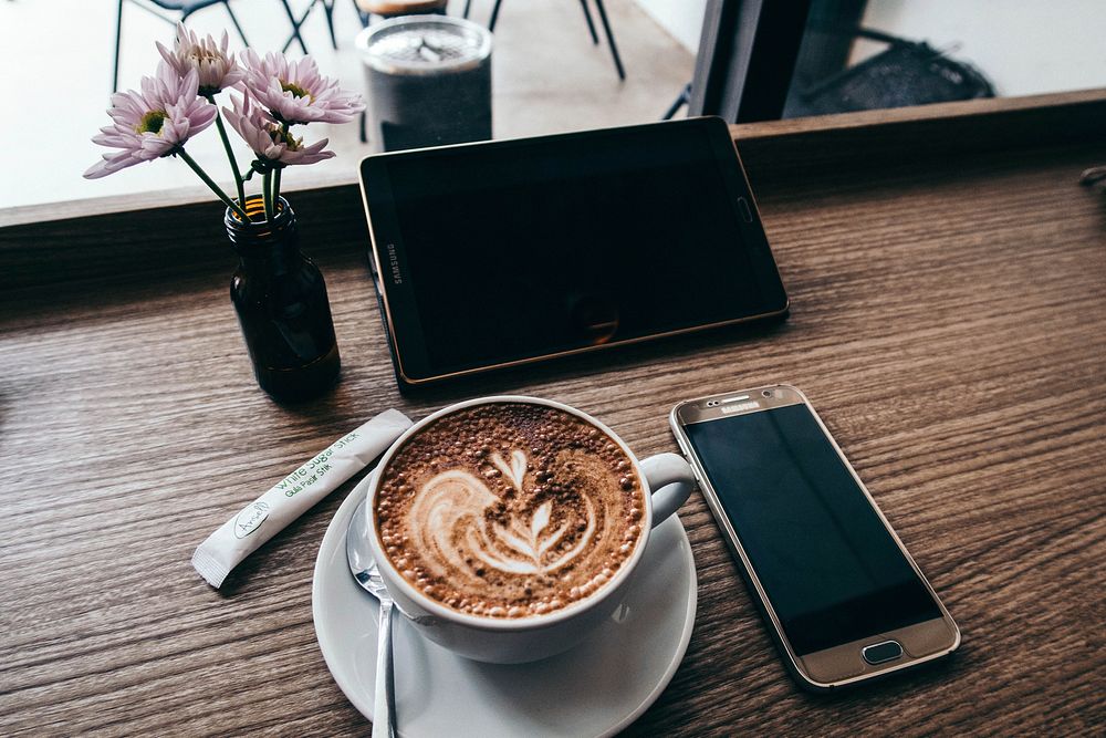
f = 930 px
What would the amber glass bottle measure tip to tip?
3.6 in
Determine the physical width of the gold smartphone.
2.6 in
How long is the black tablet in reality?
7.9 in
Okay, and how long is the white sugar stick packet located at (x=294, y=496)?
4.3 in
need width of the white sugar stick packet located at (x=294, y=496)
0.6 in
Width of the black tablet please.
4.4 in
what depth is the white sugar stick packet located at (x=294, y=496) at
15.5 in
